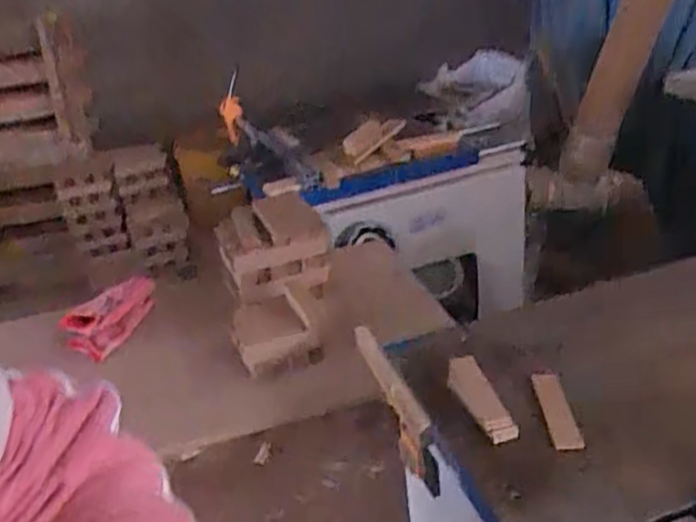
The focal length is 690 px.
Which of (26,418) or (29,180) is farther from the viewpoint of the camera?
(29,180)

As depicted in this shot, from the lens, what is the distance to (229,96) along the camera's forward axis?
2.17 m

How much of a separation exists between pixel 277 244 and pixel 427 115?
96.5 centimetres

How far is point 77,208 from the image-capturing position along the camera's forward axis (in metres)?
2.14

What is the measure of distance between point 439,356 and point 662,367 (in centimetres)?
26.0

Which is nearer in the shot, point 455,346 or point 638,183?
point 455,346

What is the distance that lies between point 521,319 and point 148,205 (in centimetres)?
148.1

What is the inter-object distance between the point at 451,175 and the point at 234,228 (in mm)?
592

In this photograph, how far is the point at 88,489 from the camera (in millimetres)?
303

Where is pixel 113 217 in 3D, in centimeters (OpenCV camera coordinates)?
(-72.6, -13.4, 212.7)

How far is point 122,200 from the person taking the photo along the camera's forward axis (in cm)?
212.3

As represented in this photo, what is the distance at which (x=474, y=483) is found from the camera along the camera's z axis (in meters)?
0.69

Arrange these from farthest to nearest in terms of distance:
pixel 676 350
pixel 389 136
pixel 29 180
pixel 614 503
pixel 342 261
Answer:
1. pixel 29 180
2. pixel 389 136
3. pixel 342 261
4. pixel 676 350
5. pixel 614 503

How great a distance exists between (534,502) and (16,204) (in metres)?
2.46

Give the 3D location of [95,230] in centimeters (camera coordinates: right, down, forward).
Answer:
(-79.4, -9.7, 216.8)

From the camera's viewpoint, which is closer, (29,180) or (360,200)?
(360,200)

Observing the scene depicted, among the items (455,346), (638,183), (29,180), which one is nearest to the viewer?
(455,346)

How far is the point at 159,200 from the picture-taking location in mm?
2137

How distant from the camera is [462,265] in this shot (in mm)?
1653

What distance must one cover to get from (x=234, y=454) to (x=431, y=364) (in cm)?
31.7

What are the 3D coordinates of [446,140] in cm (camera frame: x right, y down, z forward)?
(22.8, -27.9, 159.4)

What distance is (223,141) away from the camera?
2834 mm

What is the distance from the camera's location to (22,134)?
2623 millimetres
